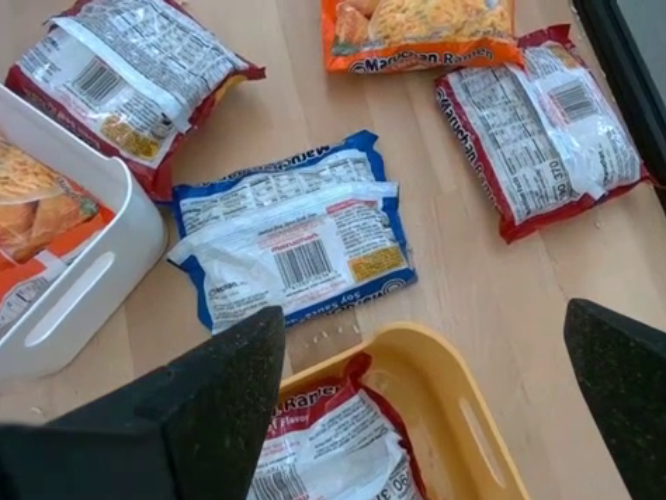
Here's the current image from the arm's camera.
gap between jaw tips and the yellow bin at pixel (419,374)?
The gap is 17.3 cm.
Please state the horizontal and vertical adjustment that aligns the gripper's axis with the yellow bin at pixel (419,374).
Move the gripper 1.3 cm to the right and 10.9 cm down.
